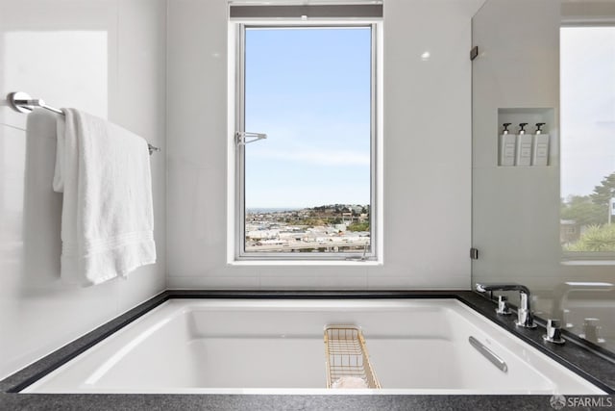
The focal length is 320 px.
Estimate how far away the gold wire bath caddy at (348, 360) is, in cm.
139.4
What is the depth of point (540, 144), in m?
1.207
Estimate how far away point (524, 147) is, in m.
1.304
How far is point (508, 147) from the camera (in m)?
1.416
